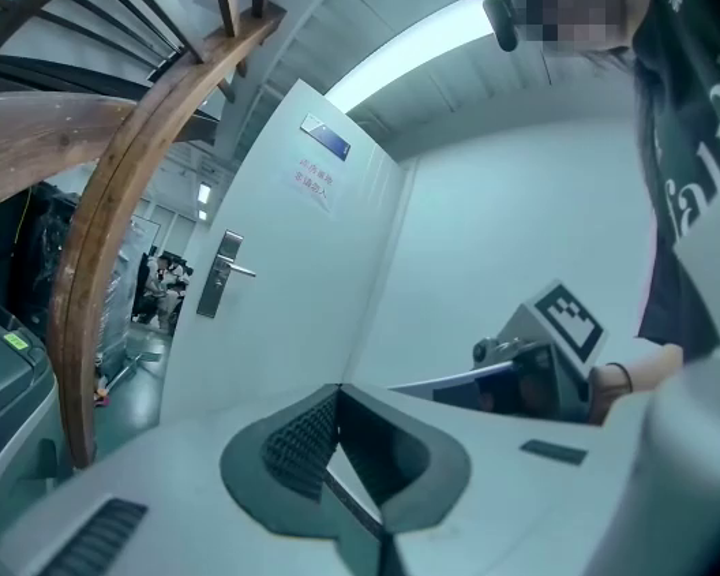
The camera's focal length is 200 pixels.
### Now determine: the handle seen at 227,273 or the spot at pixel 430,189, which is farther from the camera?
spot at pixel 430,189

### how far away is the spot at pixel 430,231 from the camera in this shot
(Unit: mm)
1075

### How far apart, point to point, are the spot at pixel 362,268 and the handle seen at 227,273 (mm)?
688

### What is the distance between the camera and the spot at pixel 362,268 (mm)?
1136

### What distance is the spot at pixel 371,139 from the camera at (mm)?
1073

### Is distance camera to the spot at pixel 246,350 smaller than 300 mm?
nope

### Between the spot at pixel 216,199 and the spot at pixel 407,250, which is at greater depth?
spot at pixel 216,199

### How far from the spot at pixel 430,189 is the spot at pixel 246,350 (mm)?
1294

